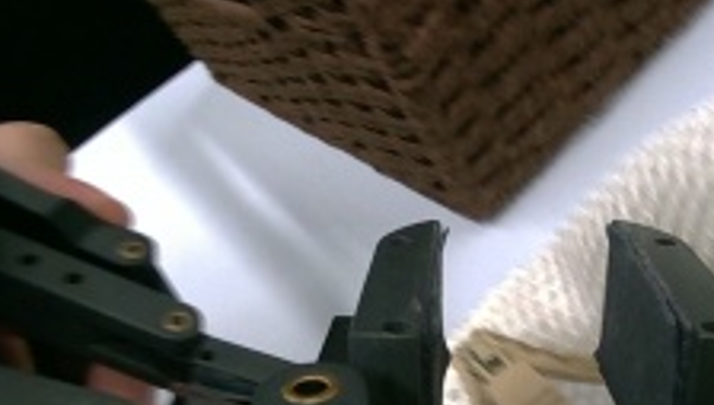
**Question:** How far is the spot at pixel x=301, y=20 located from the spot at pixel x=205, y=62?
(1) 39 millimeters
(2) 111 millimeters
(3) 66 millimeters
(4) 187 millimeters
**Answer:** 4

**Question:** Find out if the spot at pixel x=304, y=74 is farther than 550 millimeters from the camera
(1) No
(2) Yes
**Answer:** 1

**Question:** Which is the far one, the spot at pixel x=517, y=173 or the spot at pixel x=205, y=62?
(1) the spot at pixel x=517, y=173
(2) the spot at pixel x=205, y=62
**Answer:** 2

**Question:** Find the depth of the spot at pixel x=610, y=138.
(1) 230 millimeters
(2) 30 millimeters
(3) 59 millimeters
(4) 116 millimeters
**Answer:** 1

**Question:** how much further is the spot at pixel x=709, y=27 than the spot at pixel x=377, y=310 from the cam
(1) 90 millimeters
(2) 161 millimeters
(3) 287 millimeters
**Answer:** 2

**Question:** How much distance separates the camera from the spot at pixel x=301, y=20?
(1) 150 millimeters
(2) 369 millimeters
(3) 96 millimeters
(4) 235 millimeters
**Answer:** 4

